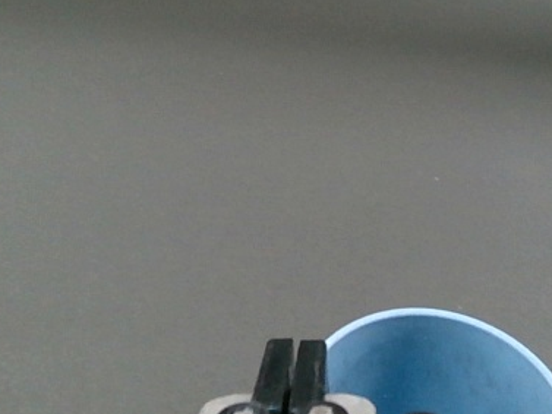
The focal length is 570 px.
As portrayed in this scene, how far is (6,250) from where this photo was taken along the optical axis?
0.300 meters

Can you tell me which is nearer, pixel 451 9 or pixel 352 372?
pixel 352 372

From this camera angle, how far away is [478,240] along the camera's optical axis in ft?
1.051

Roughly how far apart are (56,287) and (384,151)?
20.1cm

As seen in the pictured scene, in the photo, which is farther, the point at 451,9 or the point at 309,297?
the point at 451,9

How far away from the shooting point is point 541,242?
0.322 m

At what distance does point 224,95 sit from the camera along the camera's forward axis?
373mm

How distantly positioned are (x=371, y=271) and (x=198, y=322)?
0.308 feet

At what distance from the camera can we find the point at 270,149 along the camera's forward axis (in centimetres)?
34.9

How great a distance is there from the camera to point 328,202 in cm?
32.9

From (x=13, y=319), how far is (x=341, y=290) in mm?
158

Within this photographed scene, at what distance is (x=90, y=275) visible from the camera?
295 mm

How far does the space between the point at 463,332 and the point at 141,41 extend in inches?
12.41

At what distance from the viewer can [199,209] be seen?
321 millimetres

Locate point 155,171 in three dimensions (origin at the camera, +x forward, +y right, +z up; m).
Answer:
(0.334, -0.068, 0.020)

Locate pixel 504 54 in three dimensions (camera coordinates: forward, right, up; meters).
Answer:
(0.419, 0.176, 0.118)

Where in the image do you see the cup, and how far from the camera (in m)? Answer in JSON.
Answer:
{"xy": [469, 385], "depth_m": 0.169}

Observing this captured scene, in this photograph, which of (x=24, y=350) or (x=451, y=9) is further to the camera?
(x=451, y=9)
